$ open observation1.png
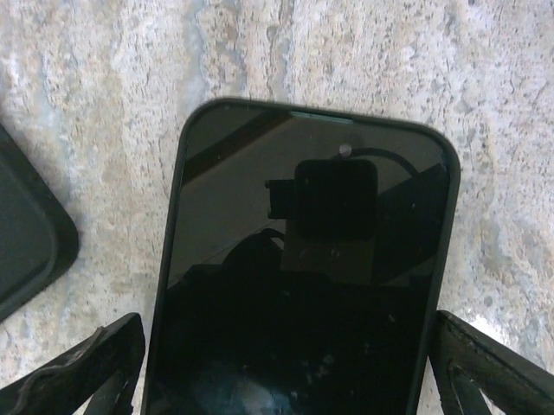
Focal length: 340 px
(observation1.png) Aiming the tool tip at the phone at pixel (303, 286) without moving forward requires 4 mm to the right and 11 mm up.
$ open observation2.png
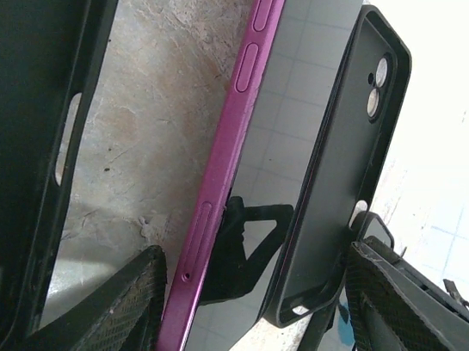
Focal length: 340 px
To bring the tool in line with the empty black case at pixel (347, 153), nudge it right.
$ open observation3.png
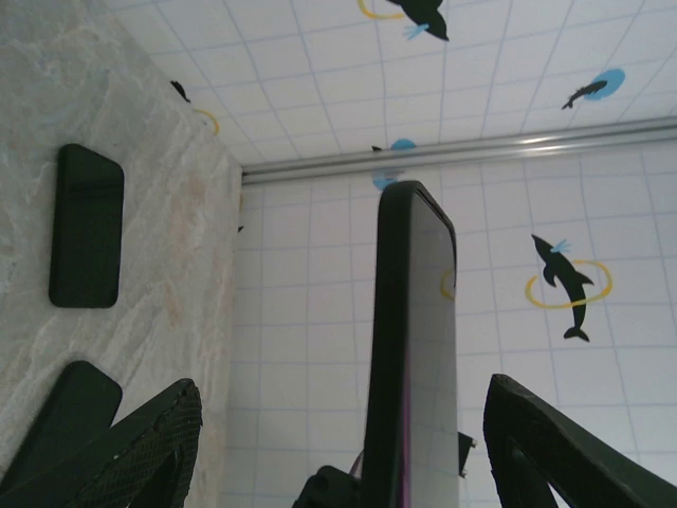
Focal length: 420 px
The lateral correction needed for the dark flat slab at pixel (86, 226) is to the left.
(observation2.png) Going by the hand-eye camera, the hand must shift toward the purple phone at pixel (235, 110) up.
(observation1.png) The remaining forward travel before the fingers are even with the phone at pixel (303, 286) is 6 mm.
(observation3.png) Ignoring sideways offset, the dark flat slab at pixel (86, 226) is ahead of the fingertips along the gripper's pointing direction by 285 mm.
